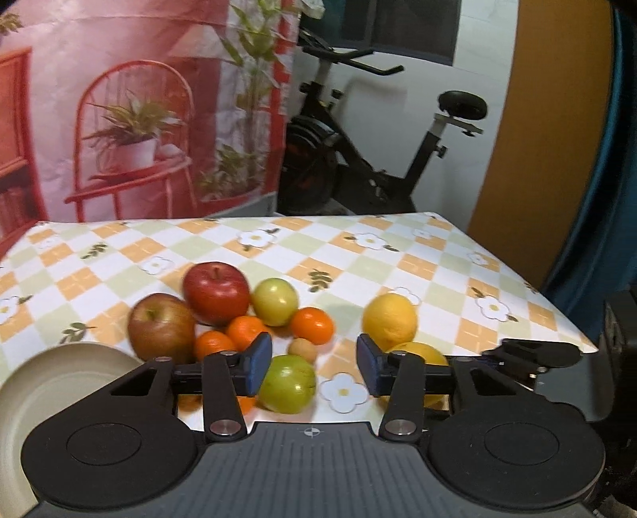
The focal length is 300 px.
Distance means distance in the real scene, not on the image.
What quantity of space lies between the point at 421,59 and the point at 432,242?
1.248 meters

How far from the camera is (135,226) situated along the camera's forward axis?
17.99 inches

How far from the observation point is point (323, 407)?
239 millimetres

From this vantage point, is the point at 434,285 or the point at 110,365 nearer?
the point at 110,365

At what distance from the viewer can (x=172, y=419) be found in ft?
0.205

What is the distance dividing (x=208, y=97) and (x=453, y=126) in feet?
3.720

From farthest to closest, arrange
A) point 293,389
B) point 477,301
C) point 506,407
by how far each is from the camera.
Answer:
point 477,301
point 293,389
point 506,407

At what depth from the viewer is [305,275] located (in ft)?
1.313

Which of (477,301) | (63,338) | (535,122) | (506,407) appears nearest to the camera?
(506,407)

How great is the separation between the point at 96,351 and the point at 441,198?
5.193 ft

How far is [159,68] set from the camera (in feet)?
2.196

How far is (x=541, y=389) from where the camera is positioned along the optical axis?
0.160m

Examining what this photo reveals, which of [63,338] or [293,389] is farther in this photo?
[63,338]

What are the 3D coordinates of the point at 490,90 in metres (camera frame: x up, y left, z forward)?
(0.858, -0.851, 1.046)

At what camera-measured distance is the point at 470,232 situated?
2.909 feet

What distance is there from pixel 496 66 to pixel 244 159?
129.3 cm

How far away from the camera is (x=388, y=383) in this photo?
107 millimetres

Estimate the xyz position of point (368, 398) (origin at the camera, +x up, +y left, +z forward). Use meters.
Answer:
(-0.117, -0.050, 0.251)

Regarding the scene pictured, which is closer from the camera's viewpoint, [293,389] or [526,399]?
[526,399]

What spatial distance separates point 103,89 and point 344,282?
2.700 feet

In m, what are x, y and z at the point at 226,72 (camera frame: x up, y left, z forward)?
(0.725, 0.318, 0.890)

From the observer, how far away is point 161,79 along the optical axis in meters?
0.701

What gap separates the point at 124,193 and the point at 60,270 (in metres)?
0.563
